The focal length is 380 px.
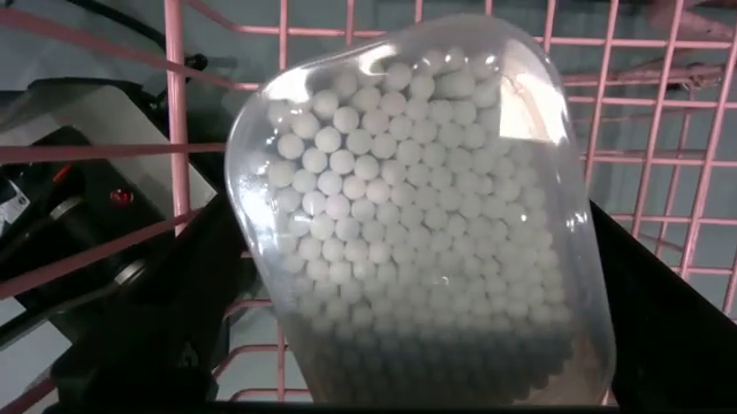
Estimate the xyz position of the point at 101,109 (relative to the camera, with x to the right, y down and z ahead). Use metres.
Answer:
(-0.374, -0.143, 0.553)

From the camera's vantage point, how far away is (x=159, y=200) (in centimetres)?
56.4

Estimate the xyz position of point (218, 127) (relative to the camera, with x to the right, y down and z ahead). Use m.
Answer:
(-0.278, -0.159, 0.748)

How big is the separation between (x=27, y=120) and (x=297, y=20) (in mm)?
473

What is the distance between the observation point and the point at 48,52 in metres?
0.778

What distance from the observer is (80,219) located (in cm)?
60.1

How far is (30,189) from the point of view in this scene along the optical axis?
0.634 meters

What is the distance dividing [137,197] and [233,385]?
42.4 cm

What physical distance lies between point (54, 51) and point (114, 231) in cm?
46.6

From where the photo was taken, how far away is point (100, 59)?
771 millimetres

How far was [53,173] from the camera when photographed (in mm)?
618

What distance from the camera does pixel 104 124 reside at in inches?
21.92

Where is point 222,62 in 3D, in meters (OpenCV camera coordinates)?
(-0.265, -0.282, 0.736)

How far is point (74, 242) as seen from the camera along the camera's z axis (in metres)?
0.608

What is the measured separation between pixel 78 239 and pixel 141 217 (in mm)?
118

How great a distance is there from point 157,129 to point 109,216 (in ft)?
0.532

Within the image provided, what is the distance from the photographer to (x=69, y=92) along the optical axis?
1.827ft

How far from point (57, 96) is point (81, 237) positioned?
215 millimetres
